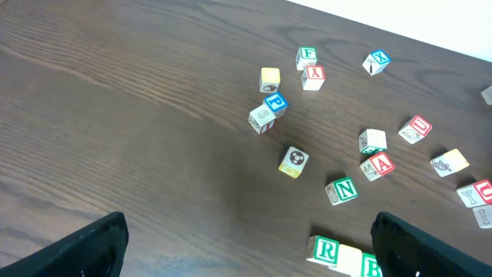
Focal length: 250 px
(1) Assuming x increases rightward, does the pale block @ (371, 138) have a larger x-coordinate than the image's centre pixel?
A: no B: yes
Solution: B: yes
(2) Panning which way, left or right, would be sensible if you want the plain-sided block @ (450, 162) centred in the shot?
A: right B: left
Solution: A: right
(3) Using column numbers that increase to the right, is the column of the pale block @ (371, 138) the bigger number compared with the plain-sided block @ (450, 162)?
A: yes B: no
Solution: B: no
